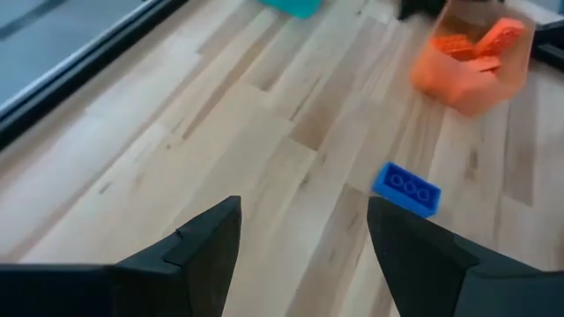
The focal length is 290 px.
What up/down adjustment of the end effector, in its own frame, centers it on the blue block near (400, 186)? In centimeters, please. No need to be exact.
The gripper's vertical error to the blue block near (400, 186), expressed in its own frame, is 8 centimeters down.
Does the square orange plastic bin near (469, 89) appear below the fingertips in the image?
No.
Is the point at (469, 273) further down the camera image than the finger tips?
Yes.
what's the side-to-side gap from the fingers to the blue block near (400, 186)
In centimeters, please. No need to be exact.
Centering the tool tip on the blue block near (400, 186) calls for a sideways translation of 12 centimeters to the right.
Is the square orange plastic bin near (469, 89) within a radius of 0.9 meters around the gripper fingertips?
Yes
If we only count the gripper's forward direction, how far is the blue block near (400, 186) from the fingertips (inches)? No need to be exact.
The fingertips would come level with the blue block near (400, 186) after a forward move of 7 inches.
